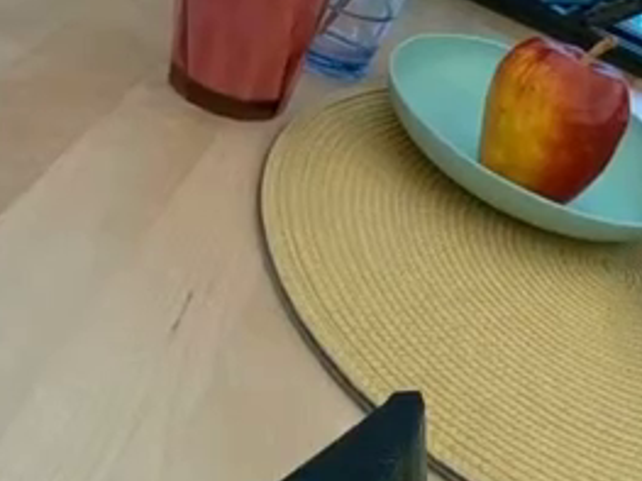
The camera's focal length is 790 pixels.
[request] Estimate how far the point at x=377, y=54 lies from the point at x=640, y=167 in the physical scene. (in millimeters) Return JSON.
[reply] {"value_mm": 191}
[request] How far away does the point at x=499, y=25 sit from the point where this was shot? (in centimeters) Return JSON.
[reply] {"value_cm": 68.4}
